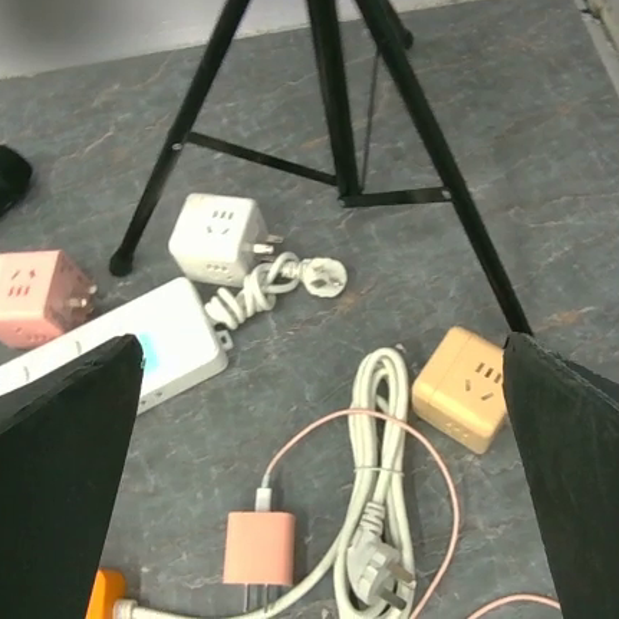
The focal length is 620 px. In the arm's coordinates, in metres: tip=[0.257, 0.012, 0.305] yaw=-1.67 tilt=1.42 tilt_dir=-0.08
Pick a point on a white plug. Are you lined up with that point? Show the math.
White plug: pixel (385, 585)
Going straight down, the gripper lands at: (382, 528)
Offset right in the picture ≈ 0.001 m
Offset up in the picture ≈ -0.032 m
Picture right, in the arm's axes = (cos(yaw), sin(yaw)) = (cos(-1.67), sin(-1.67)) = (-0.099, -0.995)
Picture up, in the arm's axes = (-sin(yaw), cos(yaw)) = (0.995, -0.099)
Move = offset right × picture right + offset up × picture up = 0.001 × (-0.099, -0.995) + (-0.032) × (0.995, -0.099) = (-0.032, 0.002) m
Goal = tip + move = (0.257, 0.012) + (-0.032, 0.002) = (0.225, 0.014) m
Length of the move = √((-0.032)² + 0.002²) = 0.032 m
Lined up (within 0.02 m)? 0.032 ≥ 0.02, so no
